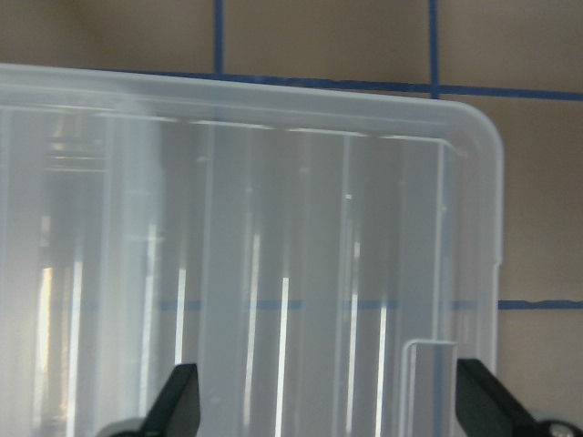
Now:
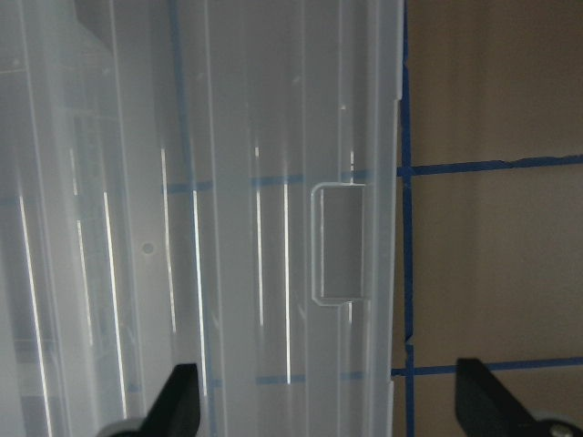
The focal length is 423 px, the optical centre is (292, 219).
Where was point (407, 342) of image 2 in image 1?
out of view
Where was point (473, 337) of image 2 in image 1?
out of view
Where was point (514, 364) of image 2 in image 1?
out of view
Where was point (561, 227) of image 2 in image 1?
out of view
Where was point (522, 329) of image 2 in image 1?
out of view
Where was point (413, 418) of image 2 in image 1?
out of view
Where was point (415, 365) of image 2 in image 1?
out of view
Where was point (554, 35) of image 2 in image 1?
out of view
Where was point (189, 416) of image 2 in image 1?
on the gripper
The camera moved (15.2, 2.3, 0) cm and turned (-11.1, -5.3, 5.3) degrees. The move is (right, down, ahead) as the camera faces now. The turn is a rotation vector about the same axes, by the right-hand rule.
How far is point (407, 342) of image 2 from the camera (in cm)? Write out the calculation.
Same point in image 1: out of view, so can't triangulate
Depth by eye ≈ 48.5 cm
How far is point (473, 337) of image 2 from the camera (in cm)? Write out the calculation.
Same point in image 1: out of view, so can't triangulate
Depth by eye ≈ 48.2 cm
